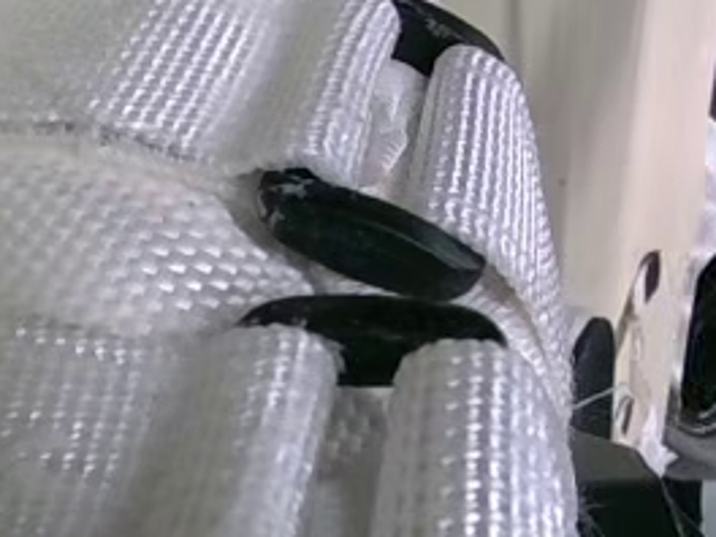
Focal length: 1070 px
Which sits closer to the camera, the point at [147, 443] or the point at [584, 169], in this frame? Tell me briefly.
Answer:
The point at [147, 443].
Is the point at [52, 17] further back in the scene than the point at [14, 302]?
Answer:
Yes.
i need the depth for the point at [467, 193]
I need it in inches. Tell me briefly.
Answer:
The camera is 3.4 in from the point at [467, 193].
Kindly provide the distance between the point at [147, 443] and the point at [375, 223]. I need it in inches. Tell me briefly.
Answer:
Somewhere around 0.9 in.
